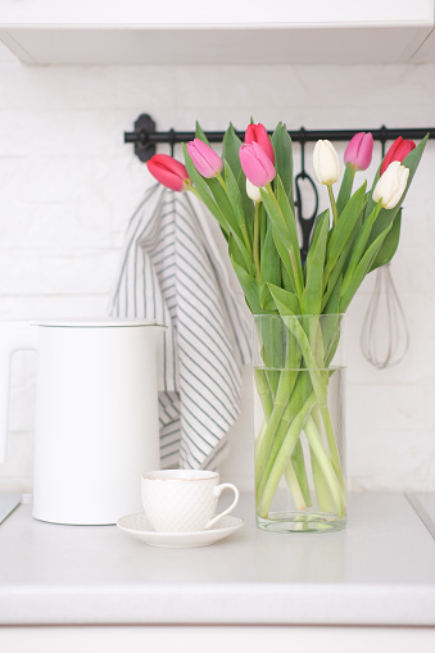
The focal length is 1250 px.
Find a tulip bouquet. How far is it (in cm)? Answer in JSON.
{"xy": [298, 293], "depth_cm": 142.5}
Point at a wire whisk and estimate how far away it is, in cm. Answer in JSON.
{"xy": [384, 323], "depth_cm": 171.4}
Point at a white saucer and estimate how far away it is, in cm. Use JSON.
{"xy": [177, 538], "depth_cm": 134.9}
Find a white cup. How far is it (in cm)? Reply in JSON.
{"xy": [184, 499], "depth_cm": 136.4}
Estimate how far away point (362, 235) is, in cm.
142.3
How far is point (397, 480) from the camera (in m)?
1.715
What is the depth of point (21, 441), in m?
1.736
